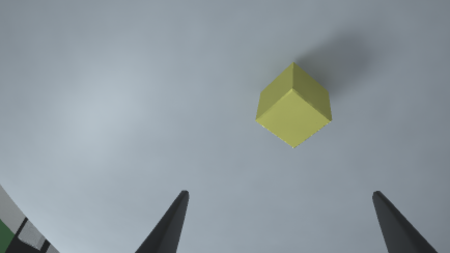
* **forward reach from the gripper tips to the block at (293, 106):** 56 mm
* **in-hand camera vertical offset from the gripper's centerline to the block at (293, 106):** Up 24 mm
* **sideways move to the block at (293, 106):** Right 9 mm
